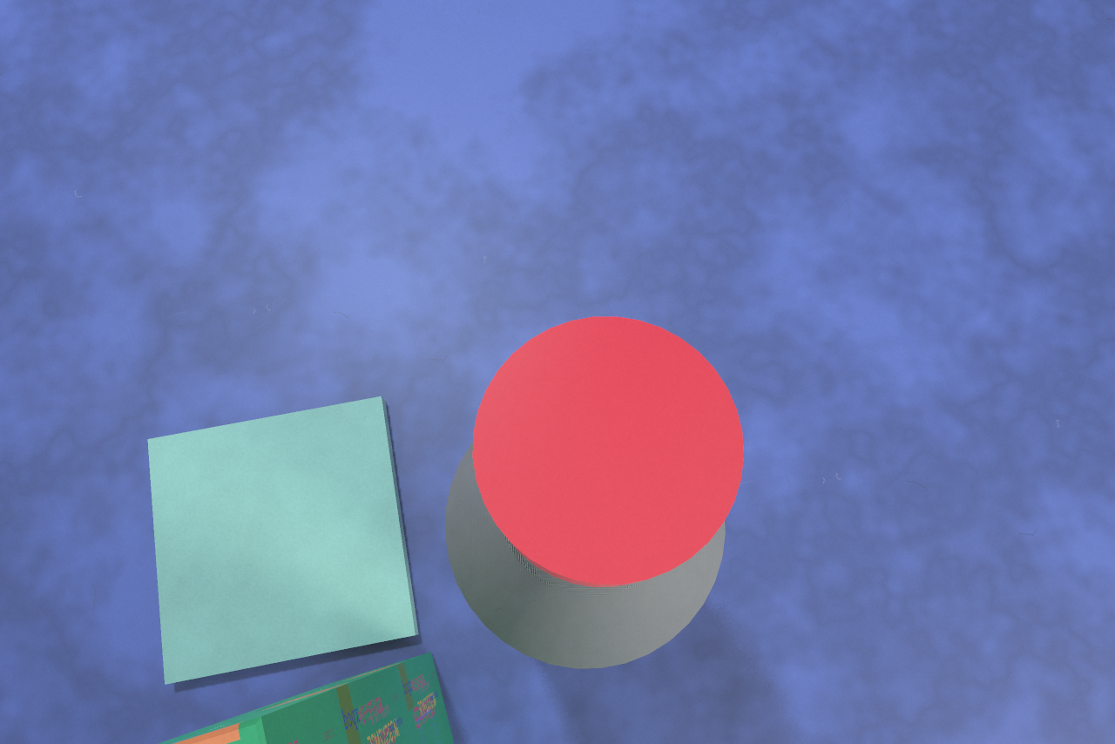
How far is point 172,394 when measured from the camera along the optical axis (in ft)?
1.101

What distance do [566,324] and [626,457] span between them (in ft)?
0.055

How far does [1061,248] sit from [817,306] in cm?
10.3

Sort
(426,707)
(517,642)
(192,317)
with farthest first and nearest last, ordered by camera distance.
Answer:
(192,317)
(426,707)
(517,642)

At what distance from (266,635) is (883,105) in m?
0.321

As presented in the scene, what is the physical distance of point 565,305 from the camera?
1.130 ft

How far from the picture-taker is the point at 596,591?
12.9cm

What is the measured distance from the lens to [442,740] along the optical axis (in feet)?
0.922

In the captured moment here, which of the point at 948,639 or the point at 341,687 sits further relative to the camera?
the point at 948,639

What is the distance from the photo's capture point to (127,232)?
0.353m

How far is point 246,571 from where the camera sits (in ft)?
1.021

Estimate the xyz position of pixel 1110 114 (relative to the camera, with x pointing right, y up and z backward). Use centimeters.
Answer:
(23.2, 10.8, -36.5)

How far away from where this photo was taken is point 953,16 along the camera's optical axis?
1.239 feet

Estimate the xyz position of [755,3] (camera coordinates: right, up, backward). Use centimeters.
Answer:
(8.7, 16.1, -38.0)

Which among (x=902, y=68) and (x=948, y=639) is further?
(x=902, y=68)

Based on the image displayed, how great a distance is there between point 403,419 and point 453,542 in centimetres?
15.9

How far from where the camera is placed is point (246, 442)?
1.060 feet
